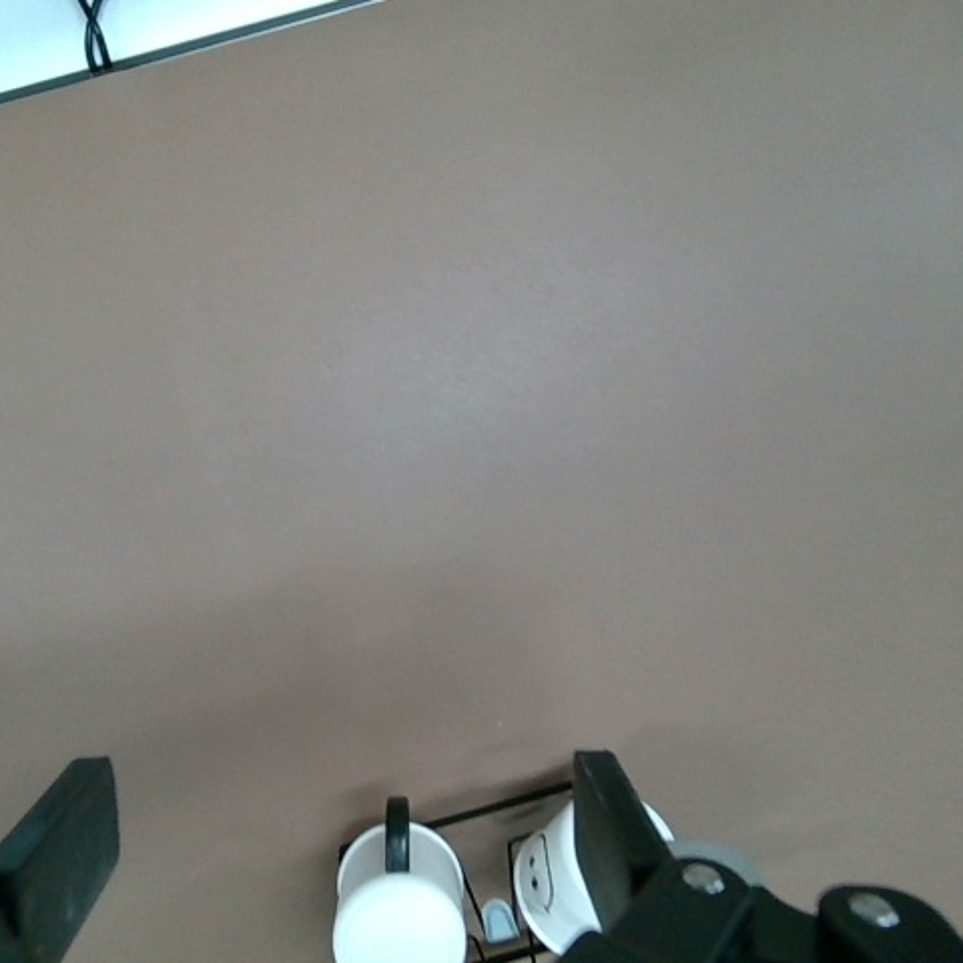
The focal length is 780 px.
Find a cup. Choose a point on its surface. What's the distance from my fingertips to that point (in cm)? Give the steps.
Where the fingertips would meet: at (347, 767), depth ≈ 16.4 cm
Cup: at (400, 883), depth ≈ 50.9 cm
Forward = object depth - fingertip depth = 50.9 - 16.4 = 34.5 cm
Right of the fingertips ≈ 1.2 cm
Down from the fingertips ≈ 20.3 cm
Total distance = √(forward² + right² + down²) = √(34.5² + 1.2² + 20.3²) = 40.0 cm
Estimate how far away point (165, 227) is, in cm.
61.4
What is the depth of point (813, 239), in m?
0.63
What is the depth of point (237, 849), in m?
0.64
